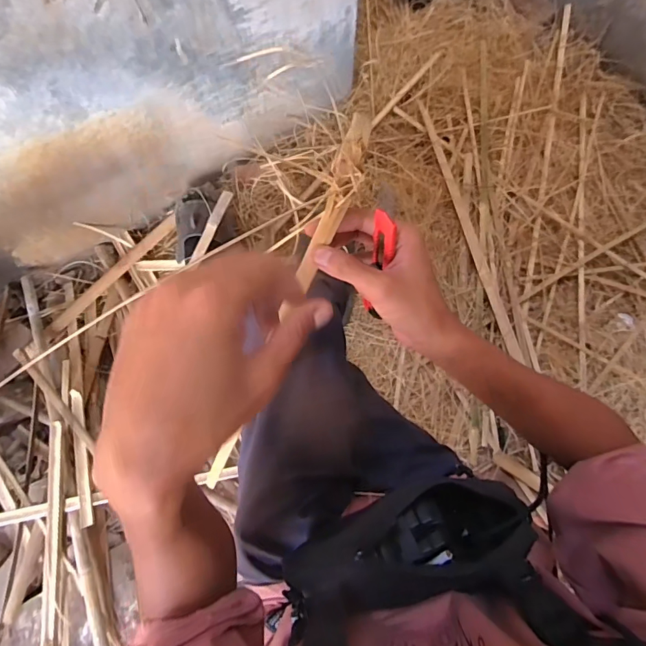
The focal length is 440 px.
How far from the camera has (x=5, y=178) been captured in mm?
816

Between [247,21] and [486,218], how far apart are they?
65.0 centimetres

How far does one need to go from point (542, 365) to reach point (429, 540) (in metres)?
0.663

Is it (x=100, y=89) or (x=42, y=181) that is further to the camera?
(x=42, y=181)

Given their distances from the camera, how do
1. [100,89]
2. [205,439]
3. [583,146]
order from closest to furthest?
[205,439]
[100,89]
[583,146]

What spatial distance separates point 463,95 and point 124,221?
900 millimetres

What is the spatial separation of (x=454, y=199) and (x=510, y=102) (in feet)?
1.103

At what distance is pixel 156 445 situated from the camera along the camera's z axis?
0.213 metres

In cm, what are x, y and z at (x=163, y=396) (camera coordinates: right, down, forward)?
(-7.6, 3.5, 21.1)

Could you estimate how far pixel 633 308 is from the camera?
3.286 ft

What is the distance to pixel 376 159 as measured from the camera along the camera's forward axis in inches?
44.24

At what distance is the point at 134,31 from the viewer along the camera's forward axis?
0.698 m

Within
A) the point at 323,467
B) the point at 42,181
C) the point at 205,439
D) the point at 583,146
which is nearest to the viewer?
the point at 205,439

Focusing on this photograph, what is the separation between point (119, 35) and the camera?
69.6 centimetres

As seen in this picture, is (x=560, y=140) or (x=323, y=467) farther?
(x=560, y=140)

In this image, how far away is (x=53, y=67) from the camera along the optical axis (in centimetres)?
69.9

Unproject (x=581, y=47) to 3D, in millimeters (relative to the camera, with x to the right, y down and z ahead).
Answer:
(689, -737, 1180)

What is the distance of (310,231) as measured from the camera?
37.3cm

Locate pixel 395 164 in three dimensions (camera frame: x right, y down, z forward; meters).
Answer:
(0.176, -0.384, 1.072)

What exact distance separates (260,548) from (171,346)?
38.4cm

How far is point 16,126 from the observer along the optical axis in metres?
0.737

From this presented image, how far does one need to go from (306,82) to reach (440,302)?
838mm

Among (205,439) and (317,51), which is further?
(317,51)
